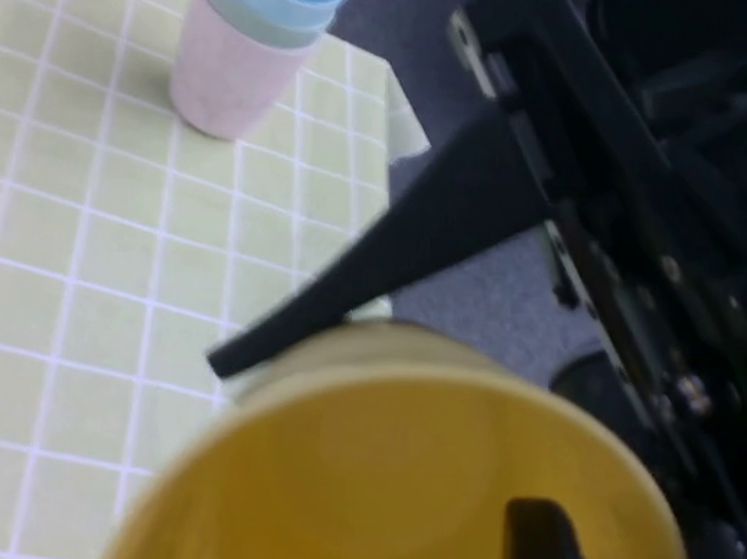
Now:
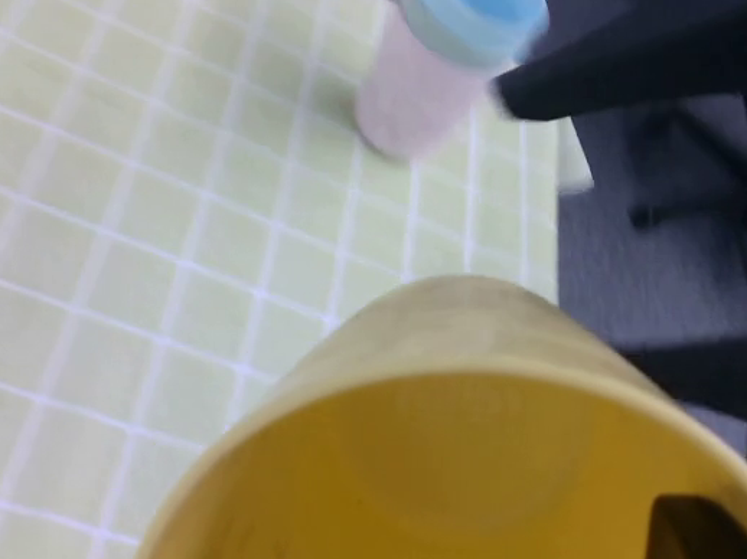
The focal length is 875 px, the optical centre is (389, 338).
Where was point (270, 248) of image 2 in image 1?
[81, 234]
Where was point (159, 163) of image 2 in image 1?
out of view
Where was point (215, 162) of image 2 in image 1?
[17, 149]
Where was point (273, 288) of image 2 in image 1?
[86, 275]
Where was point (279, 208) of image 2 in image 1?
[90, 193]
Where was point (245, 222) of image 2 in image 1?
[53, 209]
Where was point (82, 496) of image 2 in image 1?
out of view
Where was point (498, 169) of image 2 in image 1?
[326, 142]
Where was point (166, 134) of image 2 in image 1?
out of view
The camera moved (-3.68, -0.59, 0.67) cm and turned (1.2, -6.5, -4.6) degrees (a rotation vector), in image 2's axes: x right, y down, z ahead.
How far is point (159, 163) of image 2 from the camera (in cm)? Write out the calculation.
In image 1: out of view, so can't triangulate
Depth by eye ≈ 43.9 cm
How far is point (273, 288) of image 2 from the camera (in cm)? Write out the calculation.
In image 1: (86, 275)
Lens distortion: small
Without the rotation = (86, 275) rotated by (-1.2, 6.5, 4.6) degrees = (199, 276)
Disparity in x = 199 − 273 = -74 px
Pixels from centre = 199 − 389 = -190 px
Depth = (focal length × move right − pixels from centre × move ahead) / disparity = (875 × (-3.68) − (-190) × 0.67) / (-74) = (-3220 − (-127.3)) / (-74) = -3092.7 / (-74) = 41.8 cm
